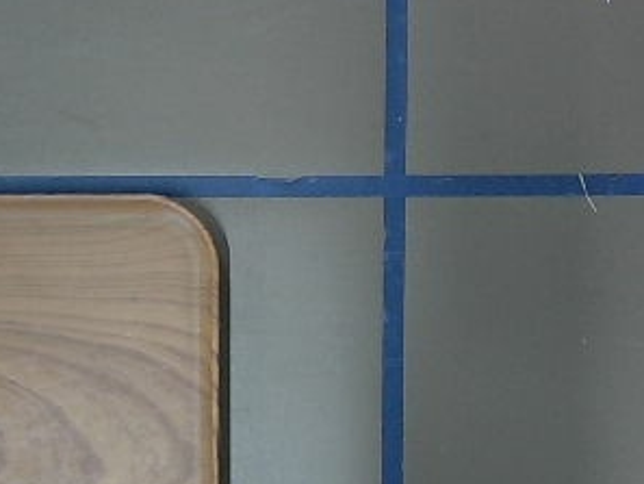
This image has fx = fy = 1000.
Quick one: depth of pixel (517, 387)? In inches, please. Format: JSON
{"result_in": 18.4}

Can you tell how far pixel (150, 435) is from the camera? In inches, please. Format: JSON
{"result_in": 18.5}

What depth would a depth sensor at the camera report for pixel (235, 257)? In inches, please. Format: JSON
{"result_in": 18.4}

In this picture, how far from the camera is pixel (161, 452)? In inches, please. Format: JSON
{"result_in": 18.5}

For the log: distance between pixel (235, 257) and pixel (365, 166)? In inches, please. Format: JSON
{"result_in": 2.9}

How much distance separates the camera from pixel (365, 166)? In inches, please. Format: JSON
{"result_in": 18.4}

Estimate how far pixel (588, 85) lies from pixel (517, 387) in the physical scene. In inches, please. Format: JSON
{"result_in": 5.6}

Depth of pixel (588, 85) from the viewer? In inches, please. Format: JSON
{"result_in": 18.2}

